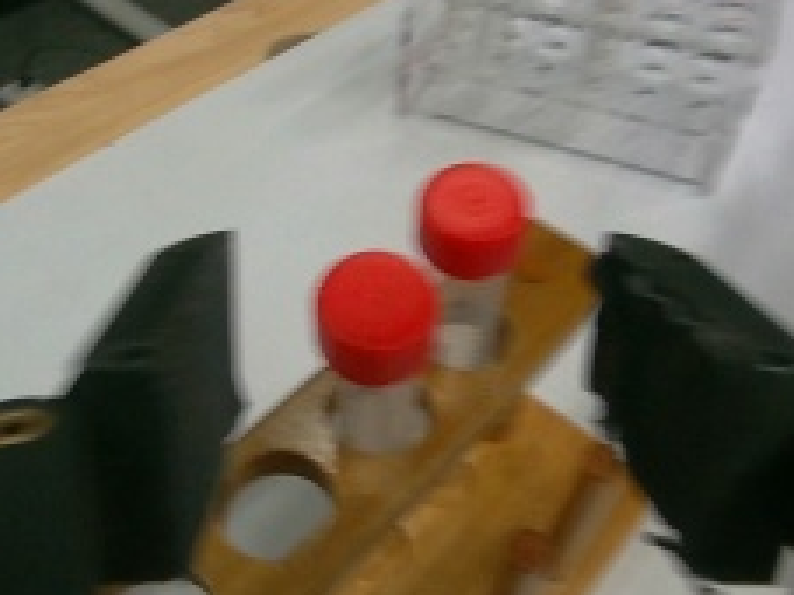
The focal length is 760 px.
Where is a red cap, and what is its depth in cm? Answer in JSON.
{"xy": [376, 299], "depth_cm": 12.2}
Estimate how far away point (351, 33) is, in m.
0.446
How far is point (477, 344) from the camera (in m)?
0.163
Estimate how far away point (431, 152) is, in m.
0.367
